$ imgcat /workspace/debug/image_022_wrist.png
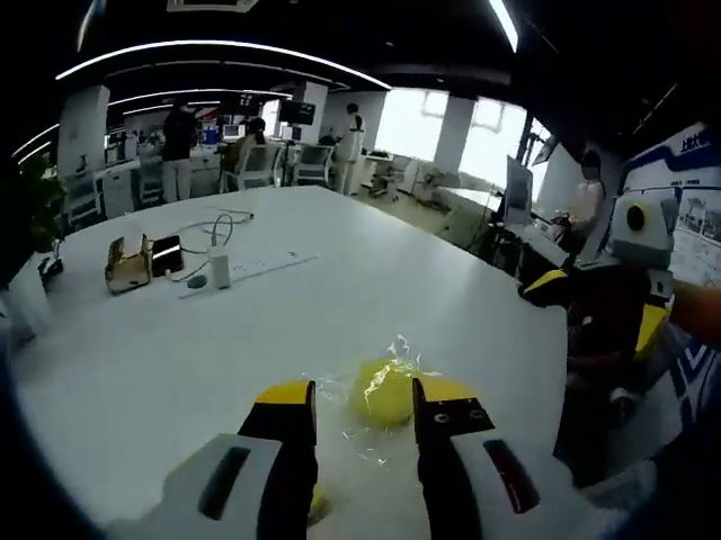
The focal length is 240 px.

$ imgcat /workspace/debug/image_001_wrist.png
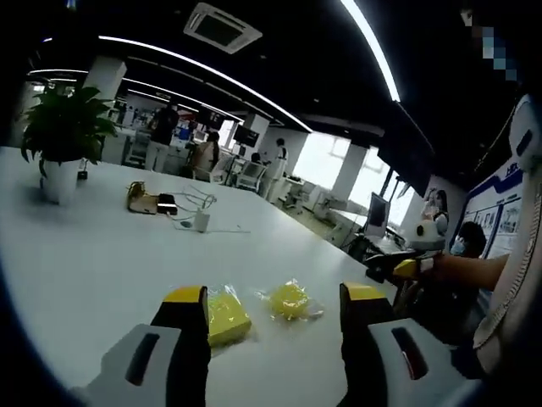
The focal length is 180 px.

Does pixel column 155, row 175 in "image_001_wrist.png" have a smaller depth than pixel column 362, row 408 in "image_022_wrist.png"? No.
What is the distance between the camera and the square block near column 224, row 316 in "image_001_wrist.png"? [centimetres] 23.1cm.
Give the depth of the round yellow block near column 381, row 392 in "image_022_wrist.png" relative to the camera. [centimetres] 22.3cm.
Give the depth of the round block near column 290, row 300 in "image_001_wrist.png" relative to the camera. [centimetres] 33.3cm.
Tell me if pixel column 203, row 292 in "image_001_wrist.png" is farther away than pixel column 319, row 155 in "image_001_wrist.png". No.
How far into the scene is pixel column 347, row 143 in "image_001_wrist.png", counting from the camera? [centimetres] 507.2cm.
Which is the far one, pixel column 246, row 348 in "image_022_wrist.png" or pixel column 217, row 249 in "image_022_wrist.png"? Pixel column 217, row 249 in "image_022_wrist.png".
